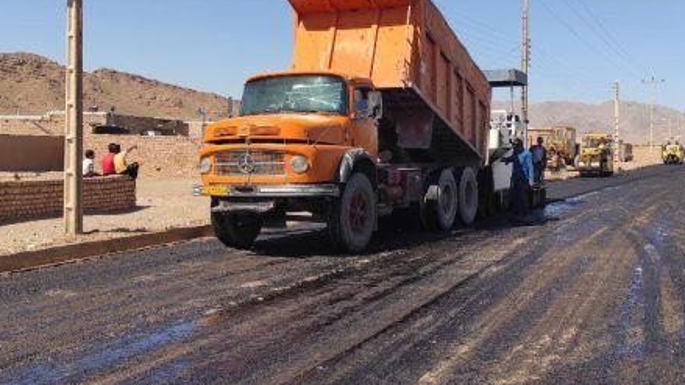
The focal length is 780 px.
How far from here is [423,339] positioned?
19.2 feet

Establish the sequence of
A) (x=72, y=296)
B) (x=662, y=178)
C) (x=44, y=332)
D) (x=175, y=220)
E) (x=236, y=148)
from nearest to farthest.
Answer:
(x=44, y=332)
(x=72, y=296)
(x=236, y=148)
(x=175, y=220)
(x=662, y=178)

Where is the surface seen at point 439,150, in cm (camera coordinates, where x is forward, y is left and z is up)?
(1446, -181, 79)

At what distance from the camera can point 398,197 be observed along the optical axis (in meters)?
12.1

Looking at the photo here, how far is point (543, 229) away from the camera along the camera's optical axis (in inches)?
538

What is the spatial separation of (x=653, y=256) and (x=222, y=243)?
6.03 metres

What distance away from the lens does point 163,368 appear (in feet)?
16.8

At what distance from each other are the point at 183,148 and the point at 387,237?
72.2ft

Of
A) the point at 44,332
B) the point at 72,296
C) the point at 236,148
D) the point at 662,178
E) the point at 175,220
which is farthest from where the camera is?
the point at 662,178

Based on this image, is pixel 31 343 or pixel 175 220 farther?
pixel 175 220

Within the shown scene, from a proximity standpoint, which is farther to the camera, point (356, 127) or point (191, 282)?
point (356, 127)

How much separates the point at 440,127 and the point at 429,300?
265 inches

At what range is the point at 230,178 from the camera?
33.3 ft

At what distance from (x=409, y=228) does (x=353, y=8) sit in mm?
4090

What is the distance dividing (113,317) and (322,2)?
743cm

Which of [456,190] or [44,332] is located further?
[456,190]

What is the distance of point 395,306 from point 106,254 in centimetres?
509

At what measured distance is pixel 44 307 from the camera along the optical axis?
702cm

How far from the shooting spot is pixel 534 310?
270 inches

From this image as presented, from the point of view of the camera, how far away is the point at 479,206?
16072 mm

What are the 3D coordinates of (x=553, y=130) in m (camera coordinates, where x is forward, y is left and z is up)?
(46.85, -12.80, 3.79)

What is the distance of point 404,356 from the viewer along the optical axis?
5.38 meters

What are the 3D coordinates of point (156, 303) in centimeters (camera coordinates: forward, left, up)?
(717, 168, -100)
